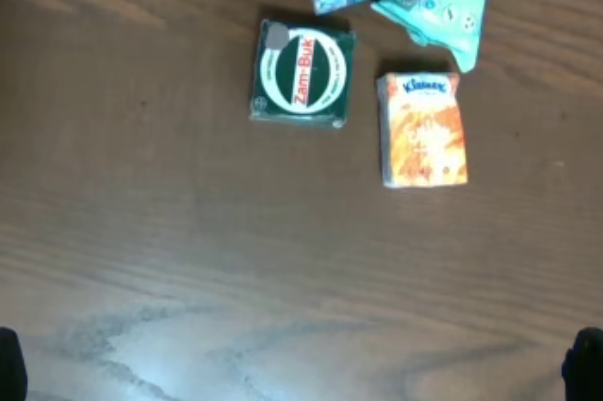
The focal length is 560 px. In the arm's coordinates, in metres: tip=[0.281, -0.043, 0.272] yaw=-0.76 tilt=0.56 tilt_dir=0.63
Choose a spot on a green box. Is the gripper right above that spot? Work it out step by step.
Green box: pixel (304, 73)
Going straight down, the gripper lands at: (241, 254)
Error right in the picture ≈ 0.036 m
Error up in the picture ≈ 0.117 m
Picture right, in the arm's axes = (cos(yaw), sin(yaw)) = (cos(-0.76), sin(-0.76)) = (0.725, -0.689)
Picture up, in the arm's axes = (-sin(yaw), cos(yaw)) = (0.689, 0.725)
Move = error right × picture right + error up × picture up = 0.036 × (0.725, -0.689) + 0.117 × (0.689, 0.725) = (0.107, 0.060) m
Target = tip + move = (0.281, -0.043) + (0.107, 0.060) = (0.388, 0.017) m
Length of the move = √(0.107² + 0.060²) = 0.123 m
Lined up (within 0.02 m)? 0.123 ≥ 0.02, so no
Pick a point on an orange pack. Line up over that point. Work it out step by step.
Orange pack: pixel (426, 128)
Going straight down, the gripper lands at: (241, 254)
Error right in the picture ≈ 0.114 m
Error up in the picture ≈ 0.083 m
Picture right, in the arm's axes = (cos(yaw), sin(yaw)) = (cos(-0.76), sin(-0.76)) = (0.725, -0.689)
Picture up, in the arm's axes = (-sin(yaw), cos(yaw)) = (0.689, 0.725)
Move = error right × picture right + error up × picture up = 0.114 × (0.725, -0.689) + 0.083 × (0.689, 0.725) = (0.140, -0.018) m
Target = tip + move = (0.281, -0.043) + (0.140, -0.018) = (0.421, -0.061) m
Length of the move = √(0.140² + (-0.018)²) = 0.141 m
Lined up to begin with (within 0.02 m)? 0.141 ≥ 0.02, so no
